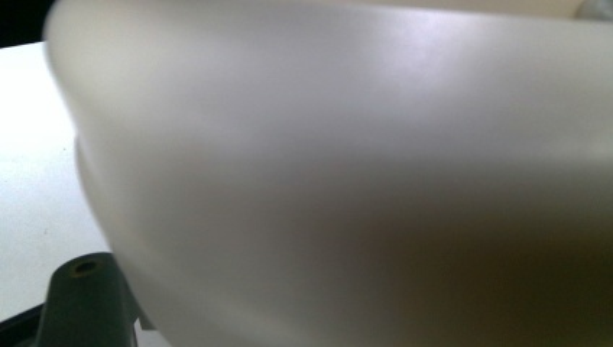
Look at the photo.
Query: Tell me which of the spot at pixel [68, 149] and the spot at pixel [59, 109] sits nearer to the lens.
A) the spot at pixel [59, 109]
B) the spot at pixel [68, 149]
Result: B) the spot at pixel [68, 149]
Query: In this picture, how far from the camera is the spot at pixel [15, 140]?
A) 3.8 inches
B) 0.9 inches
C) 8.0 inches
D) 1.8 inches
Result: C) 8.0 inches
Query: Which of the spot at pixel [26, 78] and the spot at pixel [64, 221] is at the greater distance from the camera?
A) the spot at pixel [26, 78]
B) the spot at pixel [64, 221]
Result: A) the spot at pixel [26, 78]
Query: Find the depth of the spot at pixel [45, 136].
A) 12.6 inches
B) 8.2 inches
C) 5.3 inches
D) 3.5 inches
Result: B) 8.2 inches
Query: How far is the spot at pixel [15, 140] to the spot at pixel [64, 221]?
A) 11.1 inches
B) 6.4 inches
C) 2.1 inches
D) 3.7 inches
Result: D) 3.7 inches
